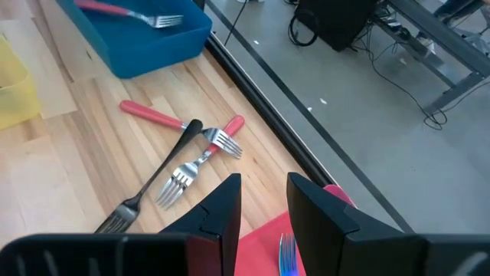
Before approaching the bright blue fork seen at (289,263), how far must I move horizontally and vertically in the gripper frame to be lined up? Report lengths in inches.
You'd move 1.9 inches to the right and 8.0 inches down.
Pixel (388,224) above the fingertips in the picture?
No.
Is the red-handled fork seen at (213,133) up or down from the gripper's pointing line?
You'd move down.
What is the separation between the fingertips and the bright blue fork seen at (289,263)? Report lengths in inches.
10.0 inches.
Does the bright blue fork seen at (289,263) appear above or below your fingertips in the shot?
In the shot, the bright blue fork seen at (289,263) is below the fingertips.
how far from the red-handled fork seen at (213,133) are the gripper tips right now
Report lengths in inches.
Distance is 10.4 inches.
